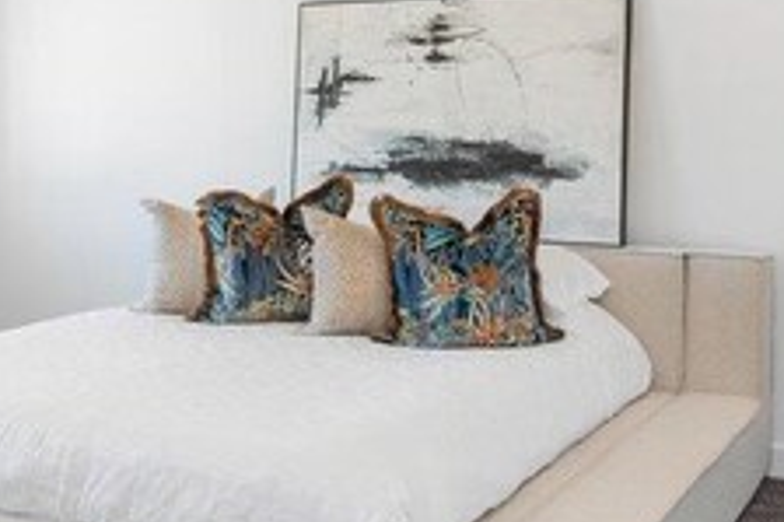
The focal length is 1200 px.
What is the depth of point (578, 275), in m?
4.023
